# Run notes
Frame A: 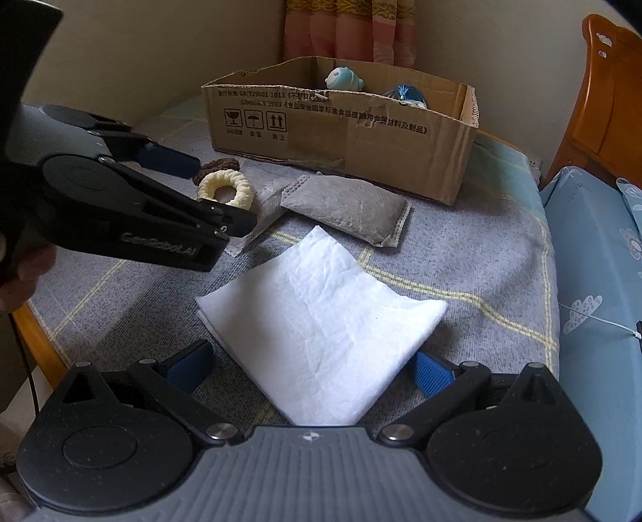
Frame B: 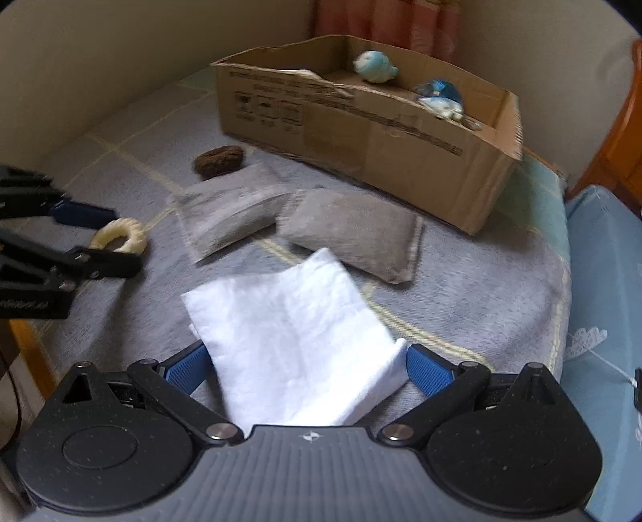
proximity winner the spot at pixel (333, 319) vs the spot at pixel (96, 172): The spot at pixel (333, 319).
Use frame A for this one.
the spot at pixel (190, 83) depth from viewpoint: 44.9 cm.
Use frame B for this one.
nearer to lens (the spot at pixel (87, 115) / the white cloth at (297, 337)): The white cloth at (297, 337).
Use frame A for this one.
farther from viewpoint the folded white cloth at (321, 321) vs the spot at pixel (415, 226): The spot at pixel (415, 226).
